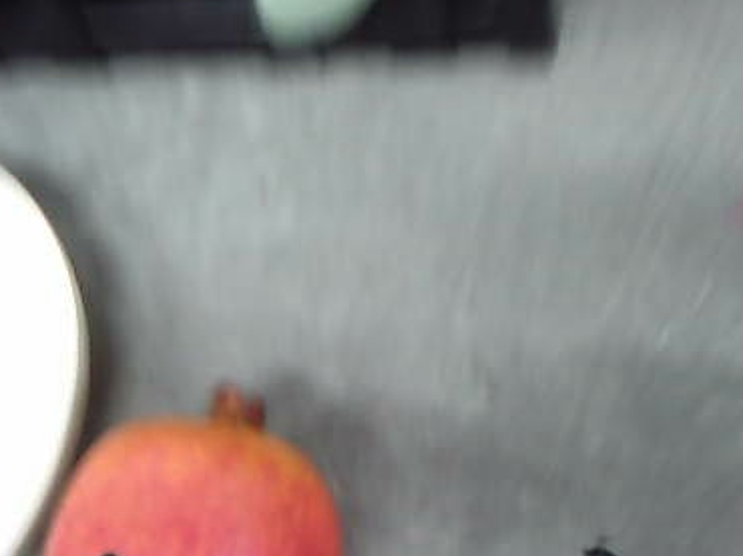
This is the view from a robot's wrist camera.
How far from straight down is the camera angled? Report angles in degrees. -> 28 deg
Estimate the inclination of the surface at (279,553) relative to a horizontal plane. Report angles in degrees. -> 62 deg
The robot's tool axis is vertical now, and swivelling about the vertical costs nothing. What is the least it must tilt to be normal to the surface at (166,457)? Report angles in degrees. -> 30 deg
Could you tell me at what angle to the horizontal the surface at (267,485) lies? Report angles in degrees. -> 57 deg
